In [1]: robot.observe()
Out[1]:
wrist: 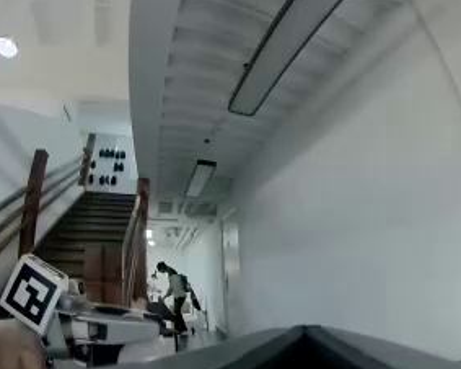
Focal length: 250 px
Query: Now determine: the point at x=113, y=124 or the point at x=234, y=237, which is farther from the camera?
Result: The point at x=113, y=124.
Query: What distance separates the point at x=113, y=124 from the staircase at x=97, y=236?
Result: 2.8 metres.
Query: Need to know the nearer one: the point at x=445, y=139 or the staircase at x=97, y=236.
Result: The point at x=445, y=139.
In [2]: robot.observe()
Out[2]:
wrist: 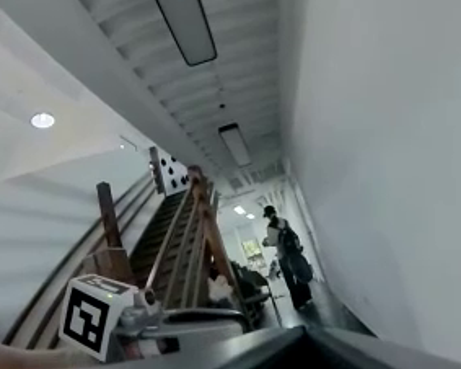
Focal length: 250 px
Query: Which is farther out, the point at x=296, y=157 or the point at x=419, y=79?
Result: The point at x=296, y=157.
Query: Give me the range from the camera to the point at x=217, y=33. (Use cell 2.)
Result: 1.7 metres.
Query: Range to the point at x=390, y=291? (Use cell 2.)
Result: 1.0 metres.
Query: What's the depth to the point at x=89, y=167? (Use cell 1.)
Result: 4.9 metres.
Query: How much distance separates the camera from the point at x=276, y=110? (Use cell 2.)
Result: 2.9 metres.
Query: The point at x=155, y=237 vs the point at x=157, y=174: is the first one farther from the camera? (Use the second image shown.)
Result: No.
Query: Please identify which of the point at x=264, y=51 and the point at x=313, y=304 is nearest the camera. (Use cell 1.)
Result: The point at x=264, y=51.
